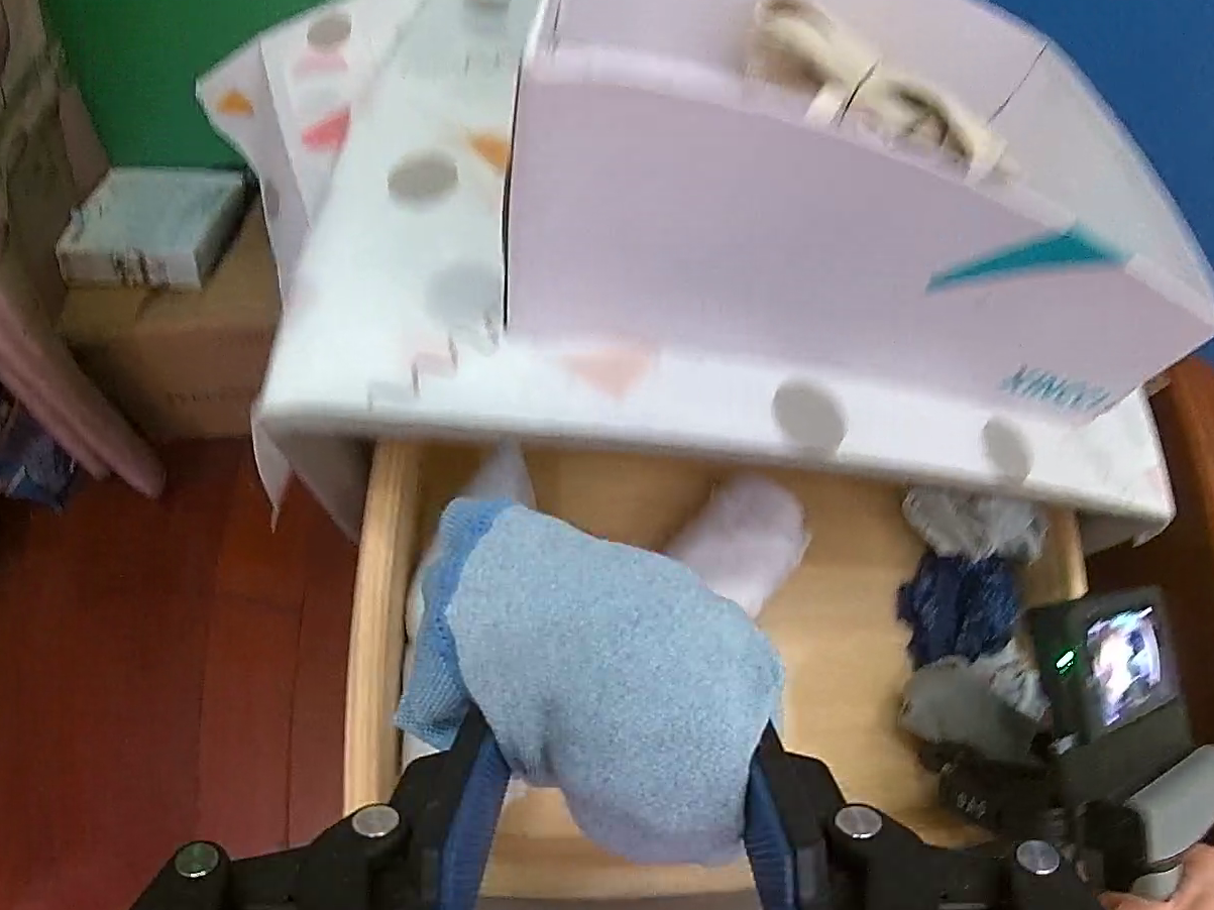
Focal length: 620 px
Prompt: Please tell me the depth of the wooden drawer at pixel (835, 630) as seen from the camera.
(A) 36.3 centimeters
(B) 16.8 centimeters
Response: (A) 36.3 centimeters

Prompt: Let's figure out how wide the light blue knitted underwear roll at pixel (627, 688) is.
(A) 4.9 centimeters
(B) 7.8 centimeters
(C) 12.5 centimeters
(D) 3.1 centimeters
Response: (A) 4.9 centimeters

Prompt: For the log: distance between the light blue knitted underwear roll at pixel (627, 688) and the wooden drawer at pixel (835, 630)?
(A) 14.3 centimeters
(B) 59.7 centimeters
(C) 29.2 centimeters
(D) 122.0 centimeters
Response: (C) 29.2 centimeters

